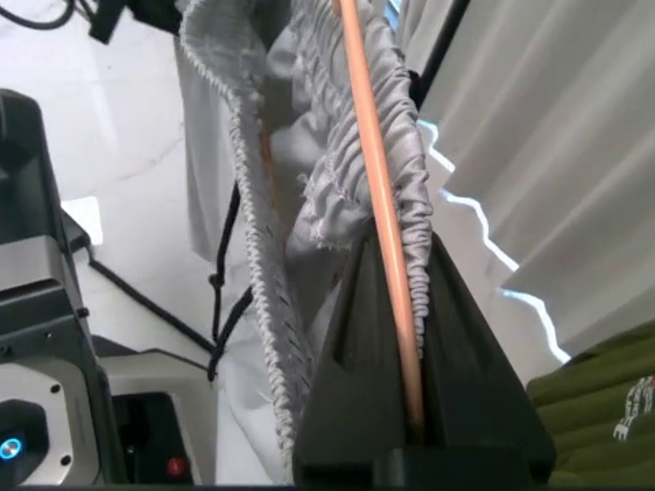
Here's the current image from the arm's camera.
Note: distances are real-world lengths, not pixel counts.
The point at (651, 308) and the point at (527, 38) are 2.6 ft apart.
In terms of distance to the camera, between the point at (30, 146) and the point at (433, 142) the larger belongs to the point at (433, 142).
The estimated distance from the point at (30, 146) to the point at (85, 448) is 1.1 ft.
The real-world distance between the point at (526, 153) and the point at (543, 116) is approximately 0.4 ft.
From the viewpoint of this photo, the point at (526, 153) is 4.4 ft away.
